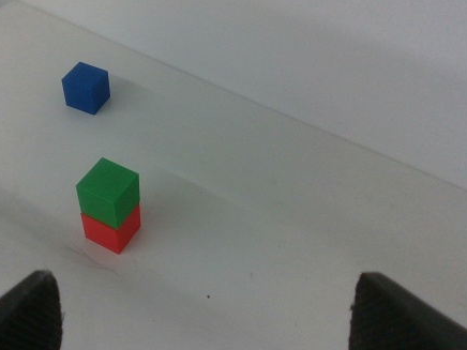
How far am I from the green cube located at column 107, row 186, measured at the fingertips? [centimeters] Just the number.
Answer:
41.4
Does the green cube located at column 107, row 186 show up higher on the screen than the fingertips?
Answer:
yes
